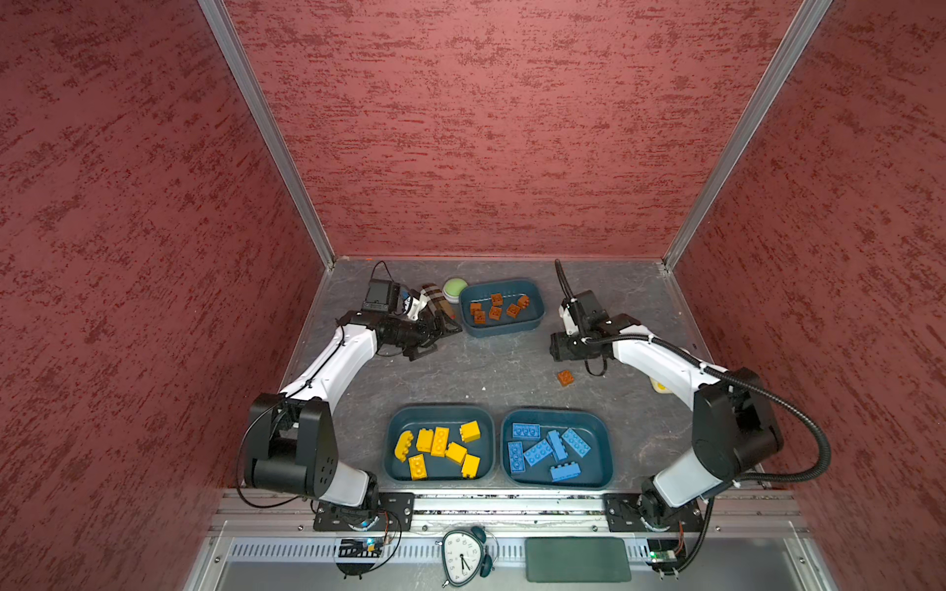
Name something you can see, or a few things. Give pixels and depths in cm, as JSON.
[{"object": "yellow brick tall", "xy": [442, 434], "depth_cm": 85.2}, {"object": "yellow brick", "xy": [417, 463], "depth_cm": 80.5}, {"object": "blue brick upper thin", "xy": [528, 430], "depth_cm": 84.9}, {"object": "yellow brick", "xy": [456, 453], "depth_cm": 80.9}, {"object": "blue brick", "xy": [557, 448], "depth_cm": 81.6}, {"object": "blue brick", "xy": [571, 436], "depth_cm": 85.3}]
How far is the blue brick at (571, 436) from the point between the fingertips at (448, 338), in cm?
37.6
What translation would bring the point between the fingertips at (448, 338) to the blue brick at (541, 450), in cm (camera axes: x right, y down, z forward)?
21.9, 25.3, -3.8
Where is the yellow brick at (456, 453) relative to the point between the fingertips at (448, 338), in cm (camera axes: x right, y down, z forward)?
2.3, 25.6, -4.7
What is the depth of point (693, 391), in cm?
49.7
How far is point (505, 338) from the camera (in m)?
1.043
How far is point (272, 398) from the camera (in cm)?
44.9
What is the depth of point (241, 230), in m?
0.829
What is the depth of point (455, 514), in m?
0.761
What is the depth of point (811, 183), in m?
0.747
